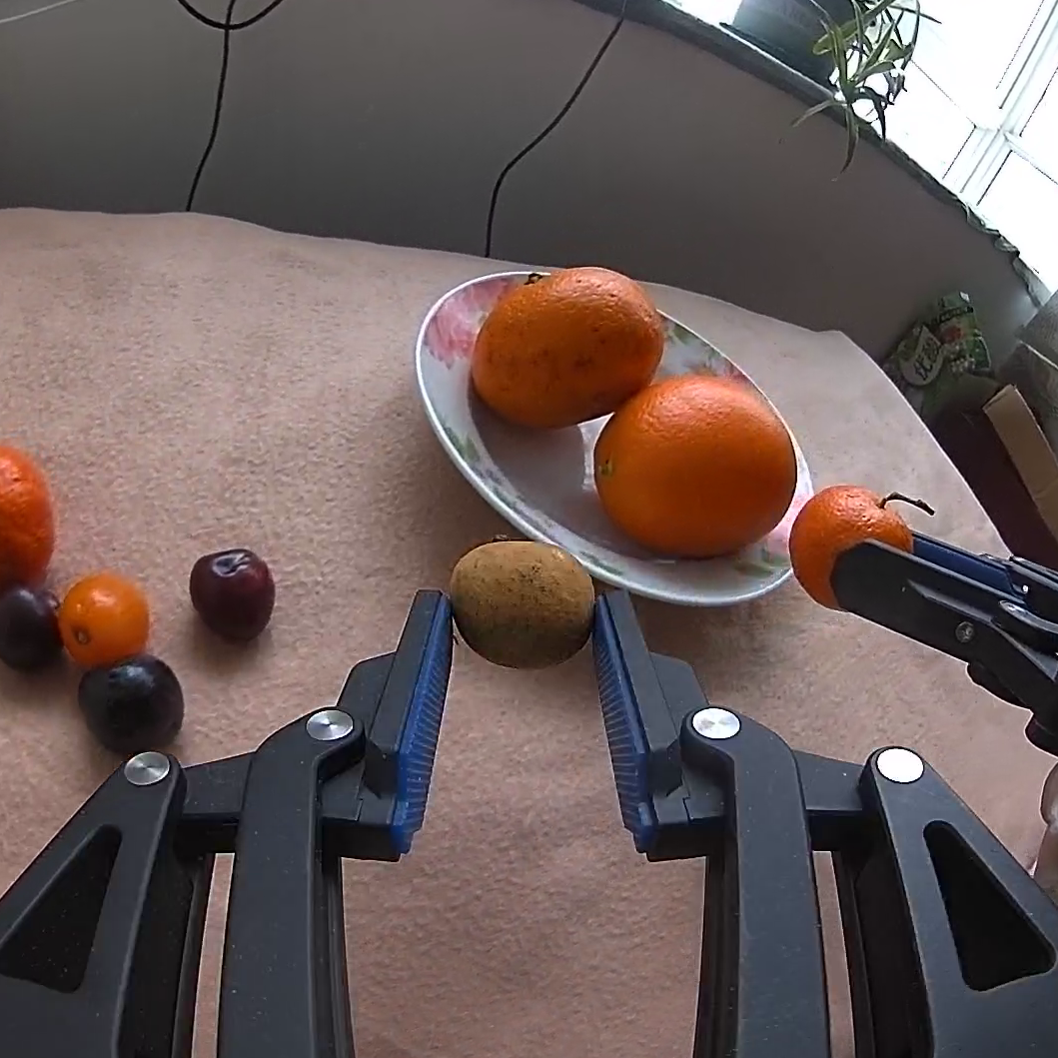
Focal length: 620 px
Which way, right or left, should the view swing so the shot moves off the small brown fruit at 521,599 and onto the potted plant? right
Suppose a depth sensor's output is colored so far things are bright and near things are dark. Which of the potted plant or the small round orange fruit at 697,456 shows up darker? the small round orange fruit
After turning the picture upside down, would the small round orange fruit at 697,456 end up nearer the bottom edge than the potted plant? no
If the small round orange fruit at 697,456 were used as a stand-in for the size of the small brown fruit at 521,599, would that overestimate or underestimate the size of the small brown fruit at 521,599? overestimate
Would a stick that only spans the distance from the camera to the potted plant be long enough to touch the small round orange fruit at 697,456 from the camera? yes
